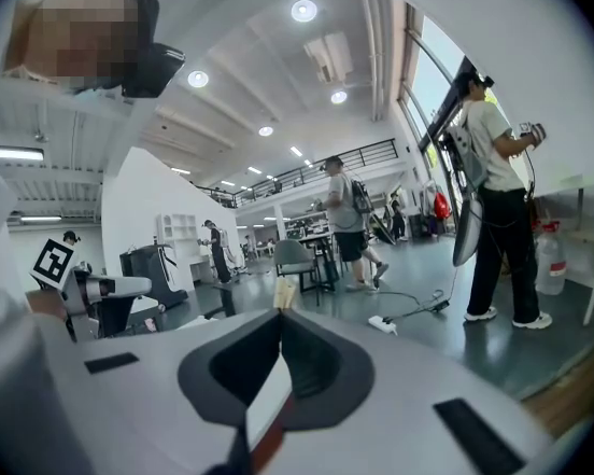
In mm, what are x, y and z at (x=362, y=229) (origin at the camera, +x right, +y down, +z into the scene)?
(778, -85, 1877)

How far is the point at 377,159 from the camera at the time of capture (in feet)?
18.189

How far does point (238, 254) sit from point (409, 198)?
645.2 centimetres

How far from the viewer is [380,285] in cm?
191.8

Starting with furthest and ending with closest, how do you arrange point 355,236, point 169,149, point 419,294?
point 169,149, point 355,236, point 419,294

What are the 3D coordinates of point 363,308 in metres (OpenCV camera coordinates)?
(0.652, 0.698, 1.484)

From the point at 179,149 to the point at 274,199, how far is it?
5577 millimetres

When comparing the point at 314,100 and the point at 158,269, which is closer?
the point at 158,269

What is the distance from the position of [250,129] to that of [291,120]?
1957 mm

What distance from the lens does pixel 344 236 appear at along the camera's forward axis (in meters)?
1.898

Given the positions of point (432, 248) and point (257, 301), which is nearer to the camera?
point (257, 301)

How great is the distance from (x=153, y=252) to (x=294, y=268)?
2.235 metres

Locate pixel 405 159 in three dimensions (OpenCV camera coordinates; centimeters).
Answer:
(383.9, -266.1, 480.9)

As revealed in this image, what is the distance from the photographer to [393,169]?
17.003ft

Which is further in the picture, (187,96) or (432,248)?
(187,96)

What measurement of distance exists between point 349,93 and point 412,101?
8.329 ft

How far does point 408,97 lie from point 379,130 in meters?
2.013

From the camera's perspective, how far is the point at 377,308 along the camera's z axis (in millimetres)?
1420

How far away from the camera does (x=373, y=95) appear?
404.3 cm

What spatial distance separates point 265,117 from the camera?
605.7 cm

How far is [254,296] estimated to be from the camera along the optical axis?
2451 millimetres

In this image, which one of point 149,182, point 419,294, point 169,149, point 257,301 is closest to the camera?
point 419,294

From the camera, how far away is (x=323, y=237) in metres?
2.253
